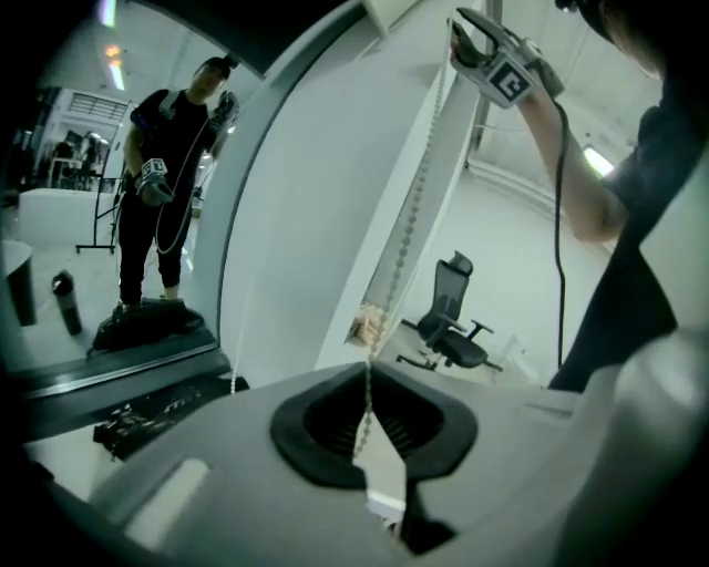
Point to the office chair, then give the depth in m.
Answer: (454, 322), 1.03m
